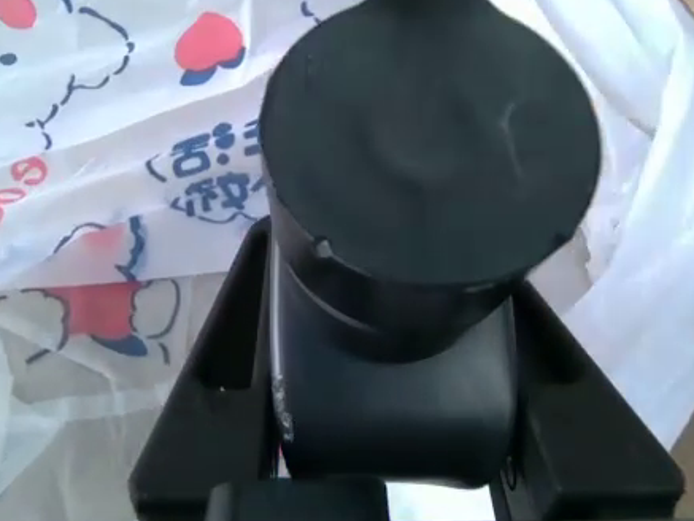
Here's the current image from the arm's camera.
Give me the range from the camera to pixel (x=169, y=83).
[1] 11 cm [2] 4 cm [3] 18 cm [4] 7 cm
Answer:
3
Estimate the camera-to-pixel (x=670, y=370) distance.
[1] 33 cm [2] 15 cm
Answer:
2
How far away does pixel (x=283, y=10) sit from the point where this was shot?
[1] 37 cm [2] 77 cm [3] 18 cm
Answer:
3
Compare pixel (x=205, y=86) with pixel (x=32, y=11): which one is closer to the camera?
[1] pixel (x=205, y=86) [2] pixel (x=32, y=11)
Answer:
2
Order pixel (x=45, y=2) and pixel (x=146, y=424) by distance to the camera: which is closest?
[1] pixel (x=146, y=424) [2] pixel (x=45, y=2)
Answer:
2
